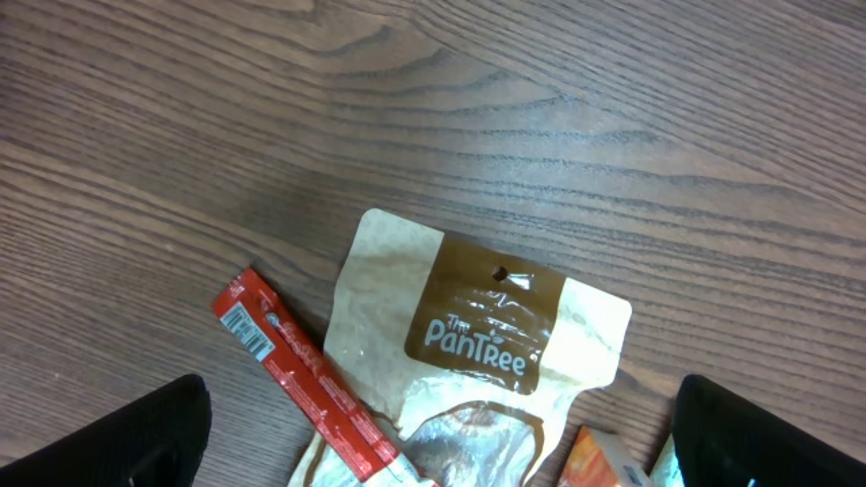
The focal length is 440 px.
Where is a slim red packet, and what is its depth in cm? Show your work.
Position in the image: (251, 311)
Edge pixels: (298, 405), (335, 372)
Size in the image = sqrt((335 - 298)**2 + (405 - 372)**2) = 50 px
Physical size ~ 2.7 cm
Depth = focal length * physical size / size in the image = 440 * 2.7 / 50 = 23.8 cm
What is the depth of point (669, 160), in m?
0.23
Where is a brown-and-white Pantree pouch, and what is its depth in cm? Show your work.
Position in the image: (470, 340)
Edge pixels: (330, 320), (572, 402)
Size in the image = sqrt((572 - 330)**2 + (402 - 320)**2) = 256 px
Physical size ~ 13.8 cm
Depth = focal length * physical size / size in the image = 440 * 13.8 / 256 = 23.7 cm
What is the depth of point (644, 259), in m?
0.24
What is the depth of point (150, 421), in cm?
7.7
